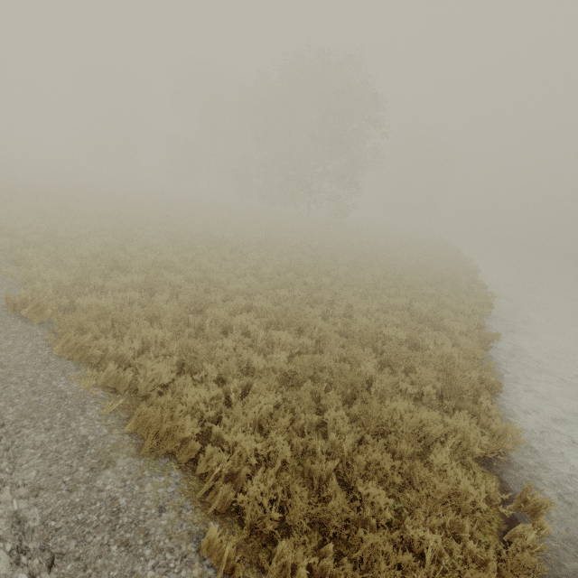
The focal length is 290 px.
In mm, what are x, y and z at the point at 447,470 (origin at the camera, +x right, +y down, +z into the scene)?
(2316, 2646, 4223)

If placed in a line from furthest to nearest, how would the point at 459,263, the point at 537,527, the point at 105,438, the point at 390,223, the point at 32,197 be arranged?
the point at 390,223, the point at 459,263, the point at 32,197, the point at 537,527, the point at 105,438

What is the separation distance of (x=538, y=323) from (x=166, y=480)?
1694cm

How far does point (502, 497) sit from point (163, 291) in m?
8.81

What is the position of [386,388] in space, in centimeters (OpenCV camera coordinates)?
(197, 202, 585)

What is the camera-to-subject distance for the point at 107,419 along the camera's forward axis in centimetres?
397

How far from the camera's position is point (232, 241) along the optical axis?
53.7 feet

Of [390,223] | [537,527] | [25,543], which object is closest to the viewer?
[25,543]

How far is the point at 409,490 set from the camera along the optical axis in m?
4.02

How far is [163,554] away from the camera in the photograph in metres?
2.64

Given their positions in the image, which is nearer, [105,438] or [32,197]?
[105,438]

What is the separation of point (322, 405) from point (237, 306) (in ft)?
13.4

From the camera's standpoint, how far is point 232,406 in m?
4.99

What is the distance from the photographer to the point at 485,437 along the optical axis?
179 inches

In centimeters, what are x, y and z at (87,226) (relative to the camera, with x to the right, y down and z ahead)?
(-937, -291, 1341)

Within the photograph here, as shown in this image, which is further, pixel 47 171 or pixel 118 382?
pixel 47 171

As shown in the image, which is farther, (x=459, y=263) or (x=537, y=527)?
(x=459, y=263)

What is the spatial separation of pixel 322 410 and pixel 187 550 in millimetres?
3013

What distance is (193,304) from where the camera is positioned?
815 centimetres

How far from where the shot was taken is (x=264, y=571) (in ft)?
9.66
